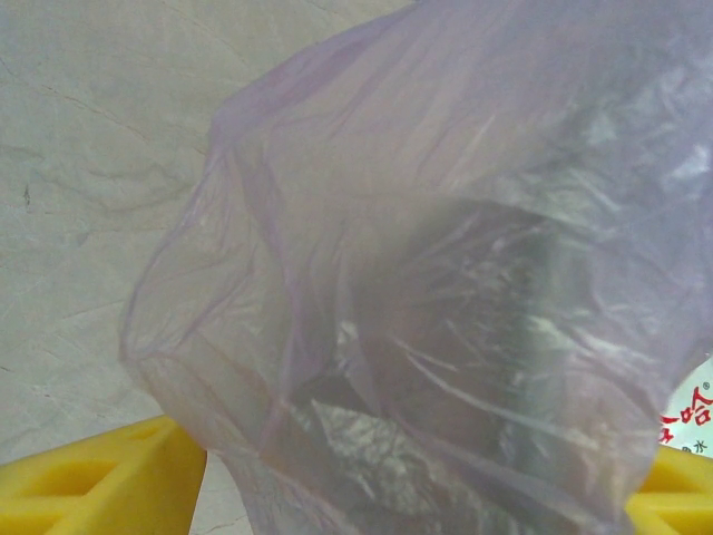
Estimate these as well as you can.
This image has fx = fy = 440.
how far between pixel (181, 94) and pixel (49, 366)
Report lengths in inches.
8.4 inches
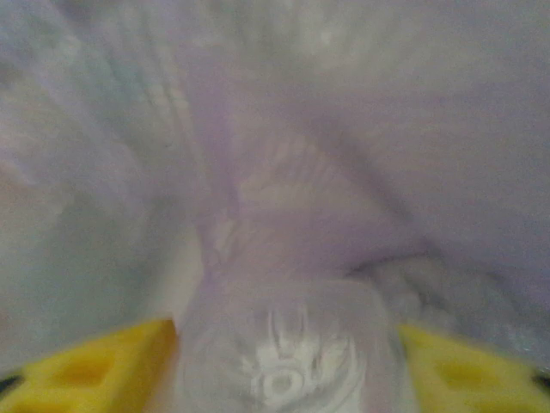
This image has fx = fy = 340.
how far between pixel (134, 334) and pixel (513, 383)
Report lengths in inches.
3.2 inches
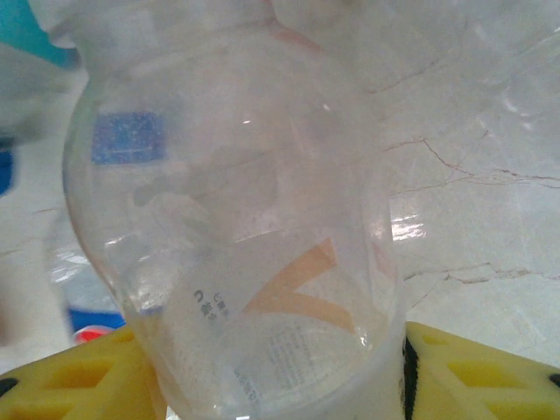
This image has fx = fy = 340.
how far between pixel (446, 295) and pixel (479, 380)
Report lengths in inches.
4.3 inches
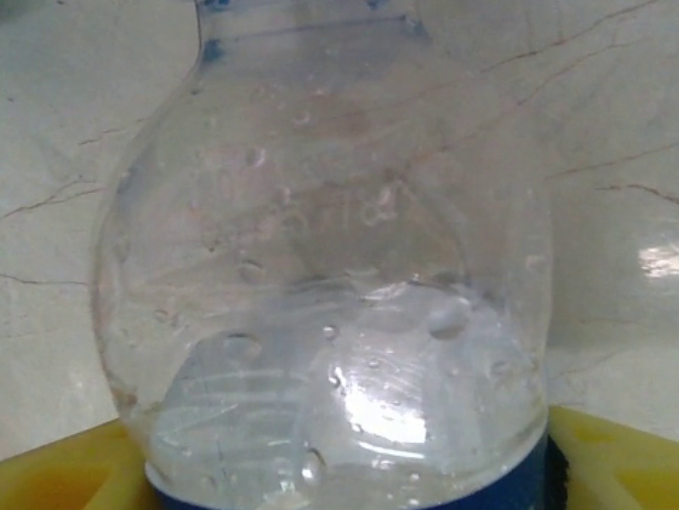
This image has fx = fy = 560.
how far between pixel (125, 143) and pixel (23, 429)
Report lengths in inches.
3.5 inches
